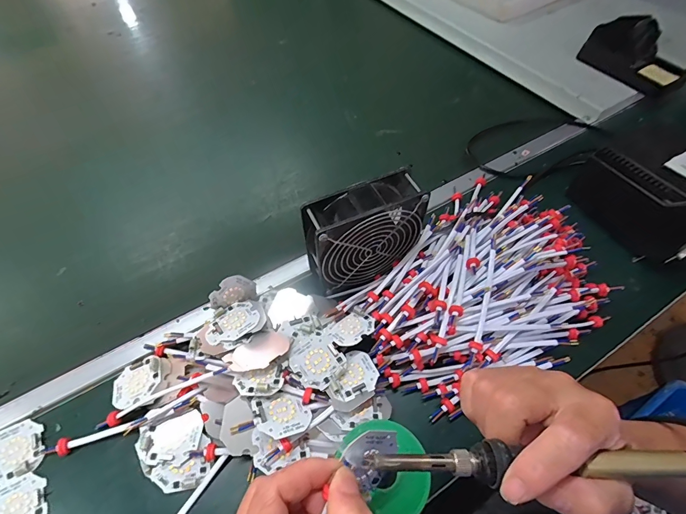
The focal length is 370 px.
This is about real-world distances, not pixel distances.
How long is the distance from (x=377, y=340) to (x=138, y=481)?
0.788 ft

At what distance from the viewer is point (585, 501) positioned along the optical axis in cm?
18.3

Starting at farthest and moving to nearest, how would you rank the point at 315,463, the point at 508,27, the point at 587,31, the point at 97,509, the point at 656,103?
the point at 508,27, the point at 587,31, the point at 656,103, the point at 97,509, the point at 315,463

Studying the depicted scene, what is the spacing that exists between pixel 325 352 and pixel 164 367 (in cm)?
16.1

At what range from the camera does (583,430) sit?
185 millimetres

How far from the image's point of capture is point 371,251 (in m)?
0.380

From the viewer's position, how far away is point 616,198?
443 millimetres

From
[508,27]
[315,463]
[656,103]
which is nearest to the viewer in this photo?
[315,463]

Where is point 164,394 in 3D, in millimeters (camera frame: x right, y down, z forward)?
(-167, 129, 345)

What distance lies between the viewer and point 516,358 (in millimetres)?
370

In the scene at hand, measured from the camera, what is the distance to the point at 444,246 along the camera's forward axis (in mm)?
410

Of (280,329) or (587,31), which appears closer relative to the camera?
(280,329)

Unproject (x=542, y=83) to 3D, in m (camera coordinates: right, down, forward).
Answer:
(0.329, -0.287, 0.608)

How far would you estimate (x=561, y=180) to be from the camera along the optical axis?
1.652ft

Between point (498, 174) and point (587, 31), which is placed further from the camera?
point (587, 31)

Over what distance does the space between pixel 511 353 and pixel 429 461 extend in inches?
8.41

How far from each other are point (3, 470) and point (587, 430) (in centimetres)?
45.3

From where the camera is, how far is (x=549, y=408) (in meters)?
0.210

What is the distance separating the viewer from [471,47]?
70.0 cm

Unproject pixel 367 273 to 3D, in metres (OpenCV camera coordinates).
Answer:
(0.027, 0.018, 0.409)

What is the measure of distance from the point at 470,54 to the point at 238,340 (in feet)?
2.176

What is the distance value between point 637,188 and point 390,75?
23.67 inches
